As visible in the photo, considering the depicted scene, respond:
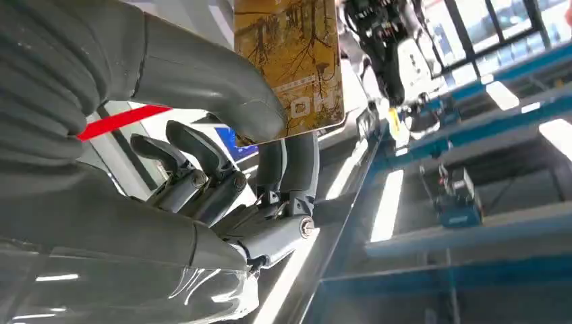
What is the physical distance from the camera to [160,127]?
3302 millimetres

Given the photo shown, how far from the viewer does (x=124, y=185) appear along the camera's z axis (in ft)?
12.421
